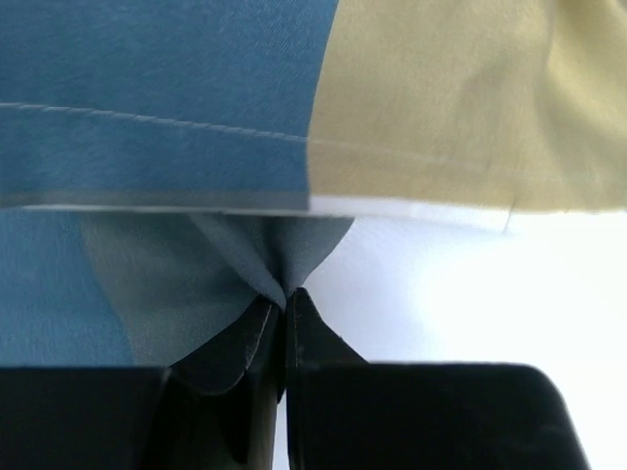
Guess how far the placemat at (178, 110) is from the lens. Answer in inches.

5.6

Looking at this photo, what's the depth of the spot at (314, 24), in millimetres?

146

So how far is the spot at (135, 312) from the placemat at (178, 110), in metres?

0.073

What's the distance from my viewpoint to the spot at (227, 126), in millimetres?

146

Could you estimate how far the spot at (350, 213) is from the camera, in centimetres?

16.2

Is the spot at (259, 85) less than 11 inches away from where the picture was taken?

Yes

